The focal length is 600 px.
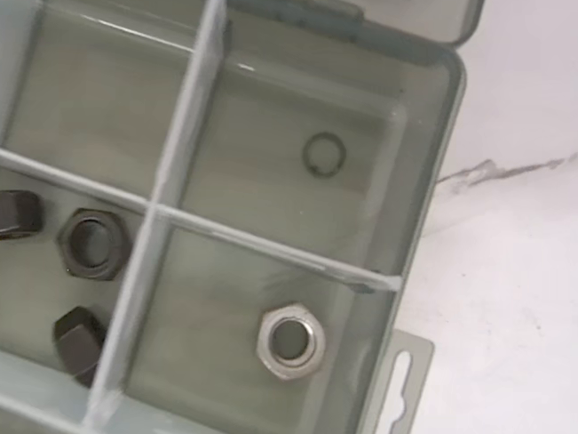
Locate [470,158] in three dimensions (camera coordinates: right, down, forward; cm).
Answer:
(6.3, -1.8, 23.5)

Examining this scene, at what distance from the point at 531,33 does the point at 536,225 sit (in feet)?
0.214

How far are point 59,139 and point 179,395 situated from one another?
10.0 centimetres

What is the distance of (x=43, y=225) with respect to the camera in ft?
0.686

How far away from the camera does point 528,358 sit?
22.9 centimetres

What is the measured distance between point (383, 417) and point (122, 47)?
15.2 centimetres

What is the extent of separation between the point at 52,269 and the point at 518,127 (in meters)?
0.177

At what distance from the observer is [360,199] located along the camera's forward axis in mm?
227

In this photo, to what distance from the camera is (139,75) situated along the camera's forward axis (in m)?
0.223

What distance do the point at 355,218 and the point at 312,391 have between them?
0.198 ft

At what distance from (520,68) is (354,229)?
81 mm

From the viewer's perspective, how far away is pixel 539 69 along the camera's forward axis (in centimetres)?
24.2

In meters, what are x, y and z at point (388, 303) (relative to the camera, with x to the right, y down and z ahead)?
(0.026, 0.023, 0.176)

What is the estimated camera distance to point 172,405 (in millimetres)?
211

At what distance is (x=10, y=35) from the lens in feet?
0.675

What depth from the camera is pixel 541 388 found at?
229 millimetres

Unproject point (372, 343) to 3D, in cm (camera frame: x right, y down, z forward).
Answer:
(2.3, 3.5, 17.8)

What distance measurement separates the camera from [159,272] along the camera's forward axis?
0.215m
